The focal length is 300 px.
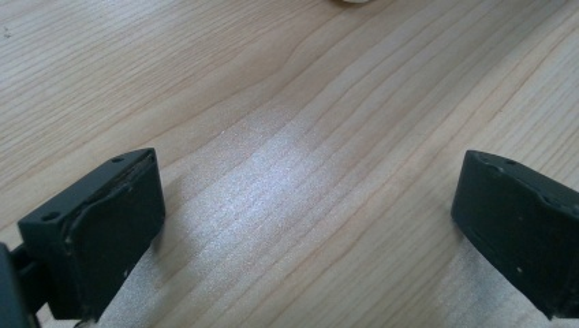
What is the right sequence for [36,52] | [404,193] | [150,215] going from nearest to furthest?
[150,215], [404,193], [36,52]

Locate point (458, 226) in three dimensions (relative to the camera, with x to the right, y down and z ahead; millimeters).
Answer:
(55, 20, 96)

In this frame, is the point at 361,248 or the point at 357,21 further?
the point at 357,21

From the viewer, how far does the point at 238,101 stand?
0.115m

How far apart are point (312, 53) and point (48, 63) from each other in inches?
4.26

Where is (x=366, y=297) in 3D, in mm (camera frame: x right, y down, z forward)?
(23, 40, 89)

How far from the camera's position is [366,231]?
0.097 m

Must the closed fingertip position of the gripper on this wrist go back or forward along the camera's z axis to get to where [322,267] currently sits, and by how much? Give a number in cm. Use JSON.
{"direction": "back", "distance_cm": 1.9}

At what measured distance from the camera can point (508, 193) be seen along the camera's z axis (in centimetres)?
6.9

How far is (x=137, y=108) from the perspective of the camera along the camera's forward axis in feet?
0.371

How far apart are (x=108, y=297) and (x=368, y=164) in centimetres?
8.5

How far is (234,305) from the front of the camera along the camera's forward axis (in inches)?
3.45

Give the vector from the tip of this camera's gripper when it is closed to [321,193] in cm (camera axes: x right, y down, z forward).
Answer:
(0.1, 0.8, -1.0)

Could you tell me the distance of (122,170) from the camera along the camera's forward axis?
2.84 inches

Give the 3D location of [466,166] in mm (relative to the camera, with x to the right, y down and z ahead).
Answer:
(49, 0, 82)

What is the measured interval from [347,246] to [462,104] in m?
0.074

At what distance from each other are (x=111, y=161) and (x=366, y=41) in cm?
10.9

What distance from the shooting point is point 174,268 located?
3.60 inches

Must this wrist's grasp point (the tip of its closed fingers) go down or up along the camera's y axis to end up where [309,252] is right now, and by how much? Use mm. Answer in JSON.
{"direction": "down", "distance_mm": 26}

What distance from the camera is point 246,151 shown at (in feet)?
0.351

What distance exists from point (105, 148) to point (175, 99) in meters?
0.031

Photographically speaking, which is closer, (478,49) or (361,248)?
(361,248)

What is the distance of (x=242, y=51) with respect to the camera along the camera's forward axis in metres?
0.125

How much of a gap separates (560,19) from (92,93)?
0.206 meters

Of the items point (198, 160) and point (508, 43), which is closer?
point (198, 160)

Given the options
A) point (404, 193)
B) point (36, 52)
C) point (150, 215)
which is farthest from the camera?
point (36, 52)

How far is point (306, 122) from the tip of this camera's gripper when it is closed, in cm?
1.8
